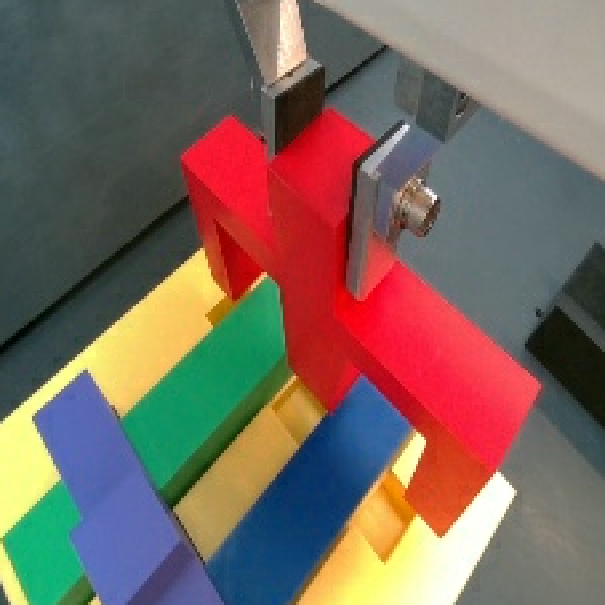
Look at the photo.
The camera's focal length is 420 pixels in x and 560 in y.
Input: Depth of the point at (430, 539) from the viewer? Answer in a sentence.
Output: The picture puts the point at (430, 539) at a depth of 22.9 centimetres.
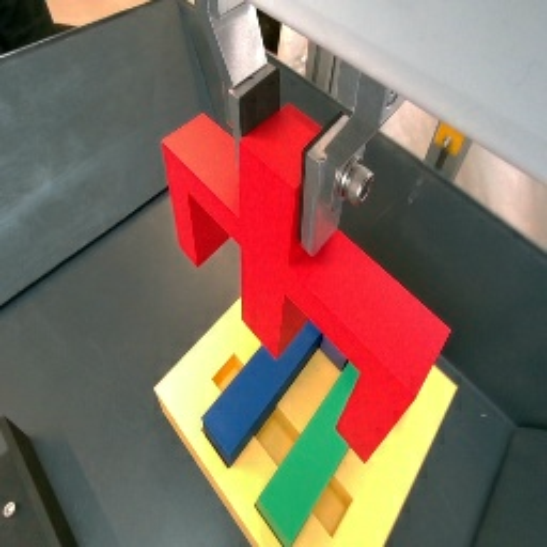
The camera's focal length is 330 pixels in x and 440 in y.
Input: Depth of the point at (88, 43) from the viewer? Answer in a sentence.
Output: The picture puts the point at (88, 43) at a depth of 48.7 centimetres.
